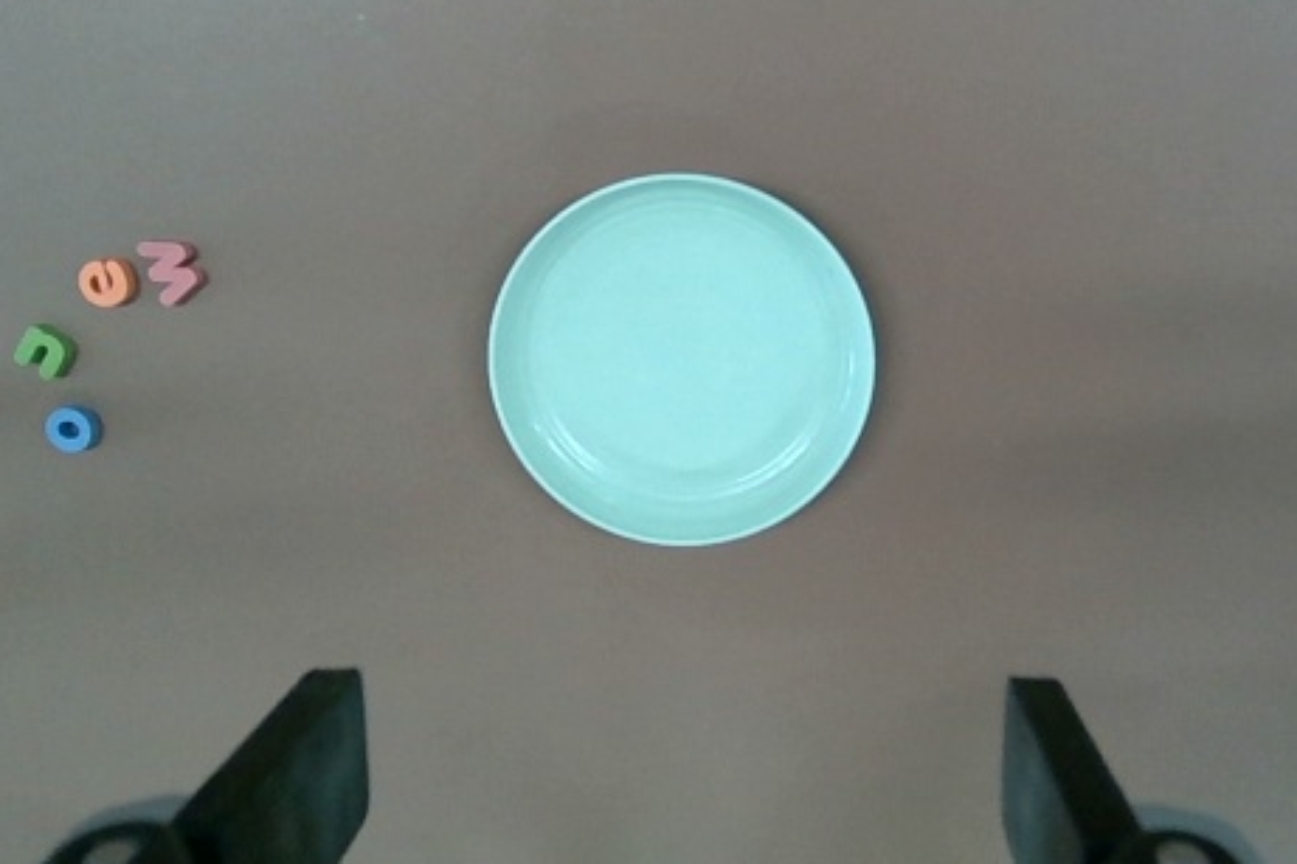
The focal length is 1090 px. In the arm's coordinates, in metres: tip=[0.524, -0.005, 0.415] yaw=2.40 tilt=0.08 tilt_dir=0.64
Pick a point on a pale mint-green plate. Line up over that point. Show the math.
Pale mint-green plate: pixel (682, 327)
Going straight down, the gripper lands at: (748, 269)
Offset right in the picture ≈ -0.035 m
Offset up in the picture ≈ -0.031 m
Picture right, in the arm's axes = (cos(yaw), sin(yaw)) = (cos(2.40), sin(2.40)) = (-0.737, 0.675)
Picture up, in the arm's axes = (-sin(yaw), cos(yaw)) = (-0.675, -0.737)
Move = offset right × picture right + offset up × picture up = -0.035 × (-0.737, 0.675) + (-0.031) × (-0.675, -0.737) = (0.047, -0.001) m
Goal = tip + move = (0.524, -0.005) + (0.047, -0.001) = (0.571, -0.006) m
Length of the move = √(0.047² + (-0.001)²) = 0.047 m
Already lined up (within 0.02 m)? 0.047 ≥ 0.02, so no
